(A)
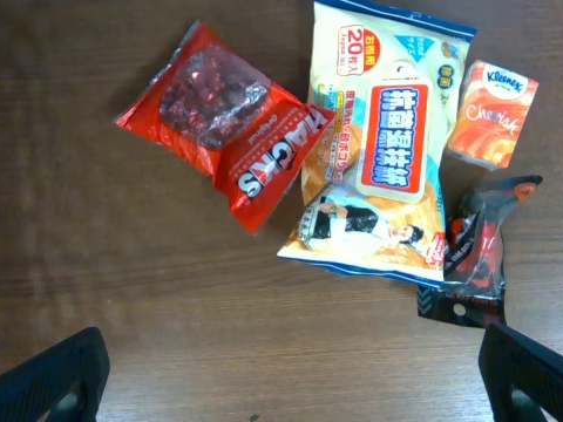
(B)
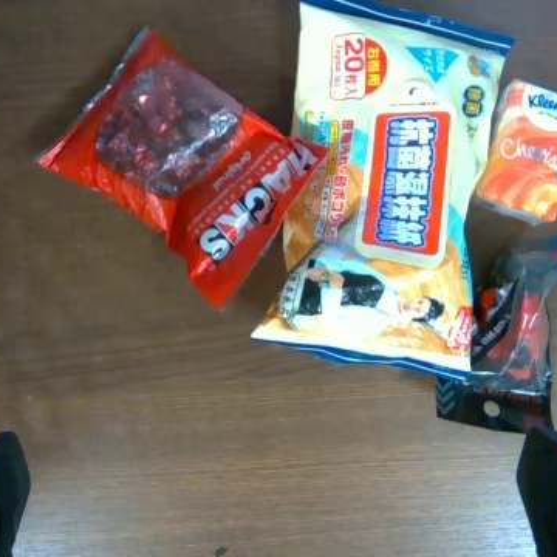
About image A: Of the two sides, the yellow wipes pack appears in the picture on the right.
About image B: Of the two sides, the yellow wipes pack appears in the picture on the right.
